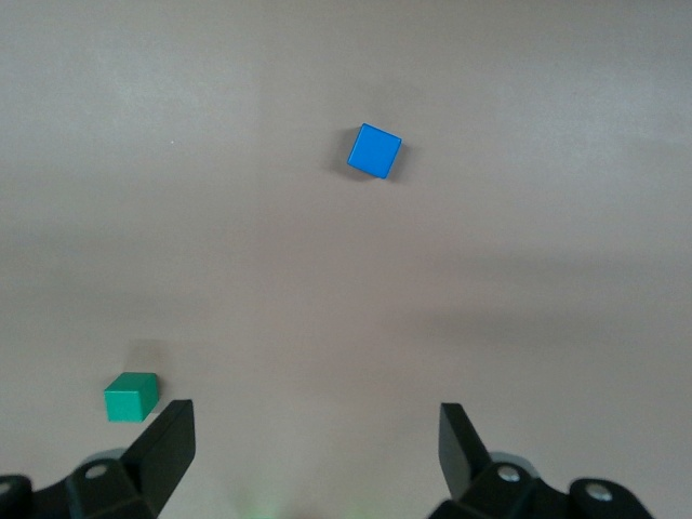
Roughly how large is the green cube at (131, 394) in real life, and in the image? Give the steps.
Real span ≈ 6.8 cm
Edge pixels: (131, 372), (131, 421)
Apparent span = 421 - 372 = 49 px
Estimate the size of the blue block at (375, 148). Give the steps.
Real span ≈ 5.0 cm
Edge pixels: (365, 172), (383, 131)
Apparent span = sqrt((383 - 365)^2 + (172 - 131)^2) = 45 px
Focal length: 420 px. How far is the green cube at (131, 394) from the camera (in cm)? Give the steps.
Depth = focal length * real span / apparent span = 420 * 6.8 / 49 = 58.3 cm
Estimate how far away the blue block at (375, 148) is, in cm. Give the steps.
Depth = focal length * real span / apparent span = 420 * 5.0 / 45 = 46.7 cm
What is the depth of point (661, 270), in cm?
57.1
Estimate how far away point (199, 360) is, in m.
0.604
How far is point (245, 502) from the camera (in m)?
0.667
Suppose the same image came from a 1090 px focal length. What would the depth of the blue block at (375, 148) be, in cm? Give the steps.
Depth = focal length * real span / apparent span = 1090 * 5.0 / 45 = 121.1 cm
